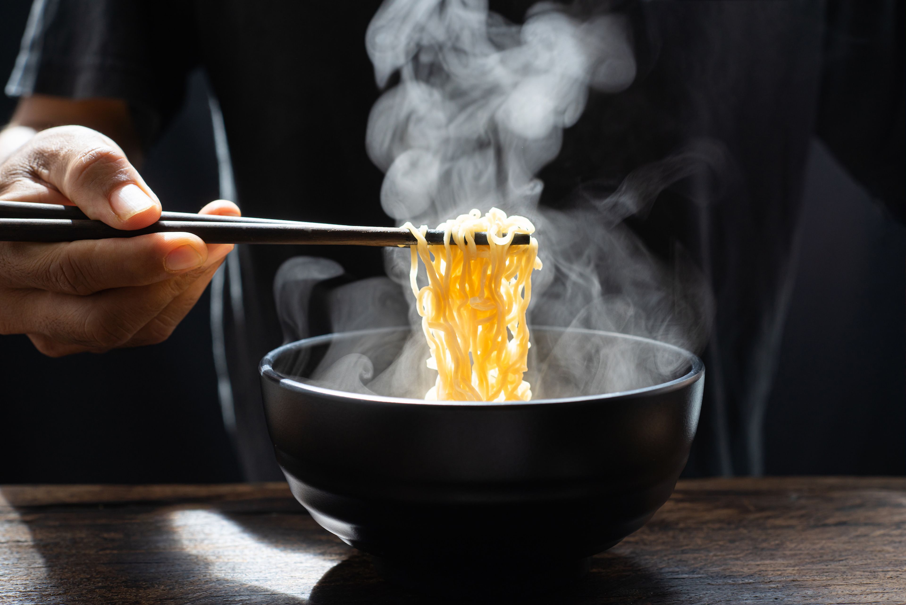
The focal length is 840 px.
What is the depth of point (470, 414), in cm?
27.0
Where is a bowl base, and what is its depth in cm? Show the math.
Pixel: (480, 575)
Edge pixels: (375, 568), (585, 575)
Span in the image = √((585 - 375)² + (575 - 568)²) = 210 px
Actual span ≈ 7.5 cm
Depth = focal length × actual span / span in the image = 840 × 7.5 / 210 = 30.0 cm
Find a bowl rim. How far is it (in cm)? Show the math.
Pixel: (584, 398)
Edge pixels: (258, 369), (704, 373)
Span in the image = √((704 - 258)² + (373 - 369)²) = 446 px
Actual span ≈ 15.9 cm
Depth = focal length × actual span / span in the image = 840 × 15.9 / 446 = 29.9 cm
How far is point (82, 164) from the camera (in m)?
0.34
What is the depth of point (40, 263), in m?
0.36
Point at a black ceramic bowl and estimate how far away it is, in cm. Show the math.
Pixel: (485, 454)
Edge pixels: (278, 454), (688, 451)
Span in the image = √((688 - 278)² + (454 - 451)²) = 410 px
Actual span ≈ 13.8 cm
Depth = focal length × actual span / span in the image = 840 × 13.8 / 410 = 28.3 cm
